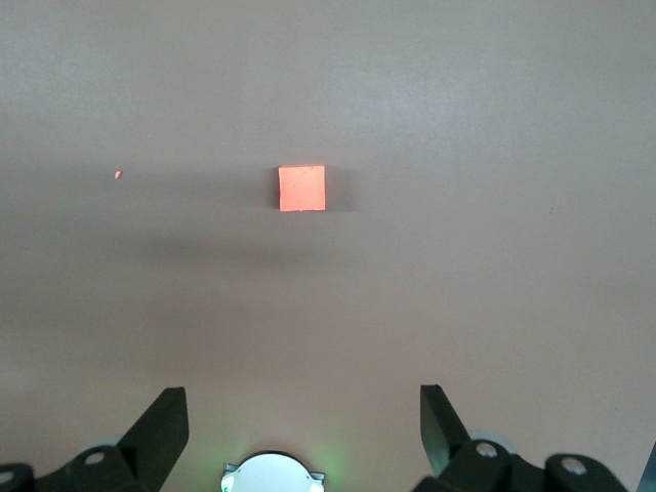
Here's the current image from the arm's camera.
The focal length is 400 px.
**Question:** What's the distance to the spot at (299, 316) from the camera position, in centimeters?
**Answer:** About 65.1 centimeters

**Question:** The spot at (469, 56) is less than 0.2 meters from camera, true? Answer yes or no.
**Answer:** No

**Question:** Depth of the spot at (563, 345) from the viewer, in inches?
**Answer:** About 26.0 inches

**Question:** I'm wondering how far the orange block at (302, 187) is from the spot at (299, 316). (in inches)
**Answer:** About 8.9 inches

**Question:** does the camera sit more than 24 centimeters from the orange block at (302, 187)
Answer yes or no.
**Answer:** Yes

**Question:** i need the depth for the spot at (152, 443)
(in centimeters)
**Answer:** About 11.9 centimeters

